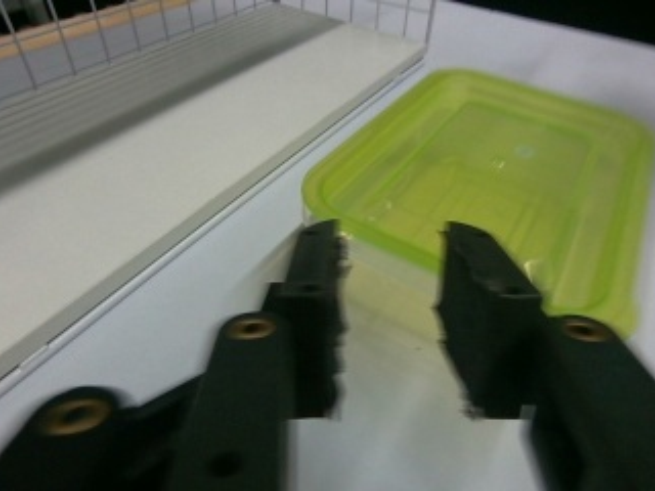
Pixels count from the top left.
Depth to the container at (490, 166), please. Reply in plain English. Roughly 255 mm from the viewpoint.
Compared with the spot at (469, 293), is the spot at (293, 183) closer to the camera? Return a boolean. false
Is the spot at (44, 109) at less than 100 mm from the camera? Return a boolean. false
